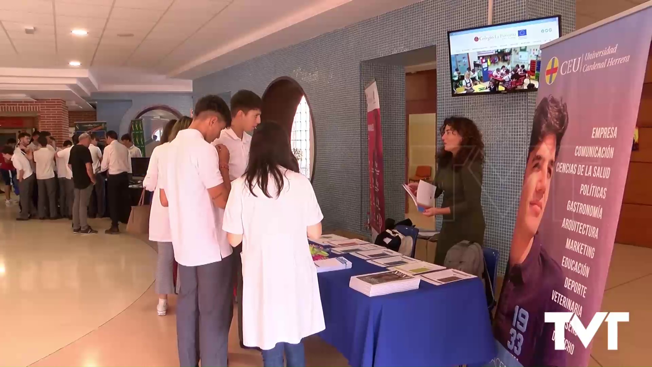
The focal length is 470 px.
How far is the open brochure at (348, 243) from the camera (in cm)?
337.5
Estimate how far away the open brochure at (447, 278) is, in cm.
252.7
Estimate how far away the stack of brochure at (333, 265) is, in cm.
270.7
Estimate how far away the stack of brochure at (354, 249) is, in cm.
318.4
